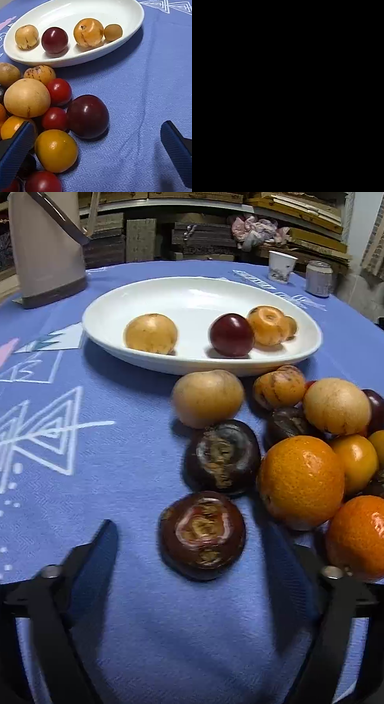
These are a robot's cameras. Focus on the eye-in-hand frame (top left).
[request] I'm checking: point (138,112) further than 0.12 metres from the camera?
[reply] Yes.
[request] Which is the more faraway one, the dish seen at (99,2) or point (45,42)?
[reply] The dish seen at (99,2).
